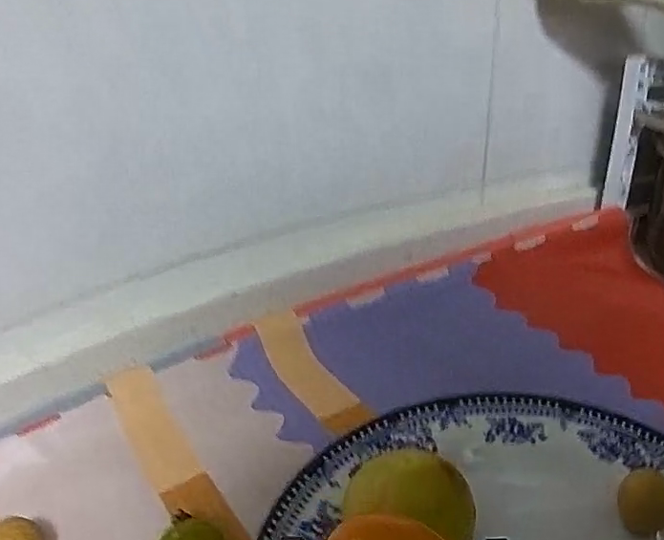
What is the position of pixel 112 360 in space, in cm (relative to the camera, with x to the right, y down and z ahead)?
(-11.4, 4.2, 28.8)

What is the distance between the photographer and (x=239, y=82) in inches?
11.31

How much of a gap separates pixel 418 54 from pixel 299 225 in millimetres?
125

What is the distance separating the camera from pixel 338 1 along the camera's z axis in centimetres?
29.5

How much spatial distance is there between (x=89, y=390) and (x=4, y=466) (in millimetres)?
60

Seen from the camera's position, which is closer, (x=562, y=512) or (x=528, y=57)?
(x=562, y=512)

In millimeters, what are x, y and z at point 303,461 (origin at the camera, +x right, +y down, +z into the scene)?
(-14, 86, 258)

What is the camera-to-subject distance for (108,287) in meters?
0.290

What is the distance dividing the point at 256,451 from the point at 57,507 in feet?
0.326

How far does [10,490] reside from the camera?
9.40 inches

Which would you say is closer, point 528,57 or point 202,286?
point 202,286

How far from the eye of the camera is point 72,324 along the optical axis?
0.920 ft

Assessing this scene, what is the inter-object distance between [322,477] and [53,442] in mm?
139

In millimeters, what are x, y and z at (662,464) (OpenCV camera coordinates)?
(151, 83, 226)

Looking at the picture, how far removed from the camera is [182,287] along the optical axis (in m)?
0.308

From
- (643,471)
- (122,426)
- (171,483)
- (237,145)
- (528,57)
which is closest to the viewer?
(643,471)

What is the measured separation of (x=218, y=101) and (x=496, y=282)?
0.215m

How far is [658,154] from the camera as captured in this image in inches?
15.54

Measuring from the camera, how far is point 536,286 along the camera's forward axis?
15.28 inches

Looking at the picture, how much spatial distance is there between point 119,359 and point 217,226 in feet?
0.284

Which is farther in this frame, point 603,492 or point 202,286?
point 202,286

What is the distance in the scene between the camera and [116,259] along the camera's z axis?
288mm

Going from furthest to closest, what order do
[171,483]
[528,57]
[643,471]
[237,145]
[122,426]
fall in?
[528,57], [237,145], [122,426], [171,483], [643,471]
